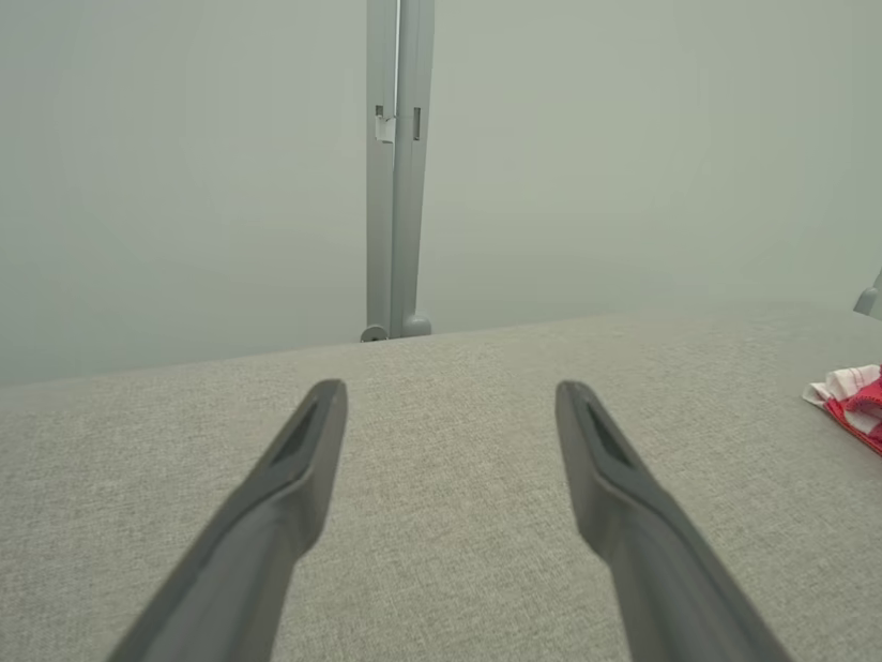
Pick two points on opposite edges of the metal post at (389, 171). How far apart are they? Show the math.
True size ≈ 6.5 cm
Edge pixels: (366, 171), (424, 171)
Apparent size = 424 - 366 = 58 px
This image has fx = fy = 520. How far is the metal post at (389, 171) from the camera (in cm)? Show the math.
Distance from the camera = focal length × true size / apparent size = 520 × 6.5 / 58 = 58.3 cm
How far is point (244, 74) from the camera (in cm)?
47.0
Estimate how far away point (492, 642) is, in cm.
17.8
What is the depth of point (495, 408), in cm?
29.6
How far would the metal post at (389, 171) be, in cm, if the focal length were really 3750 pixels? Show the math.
Distance from the camera = focal length × true size / apparent size = 3750 × 6.5 / 58 = 420.3 cm
